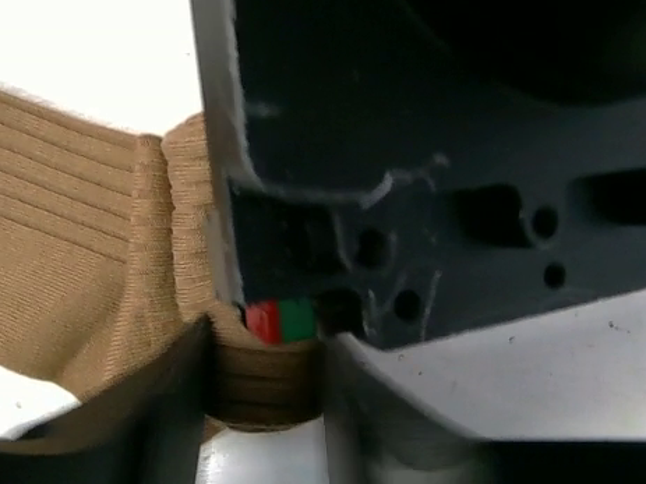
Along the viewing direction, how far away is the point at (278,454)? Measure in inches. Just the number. 6.5
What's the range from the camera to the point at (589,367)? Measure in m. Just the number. 0.165
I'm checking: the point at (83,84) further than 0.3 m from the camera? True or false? False
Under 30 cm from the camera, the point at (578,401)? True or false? True
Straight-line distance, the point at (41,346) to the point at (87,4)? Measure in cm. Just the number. 10.6
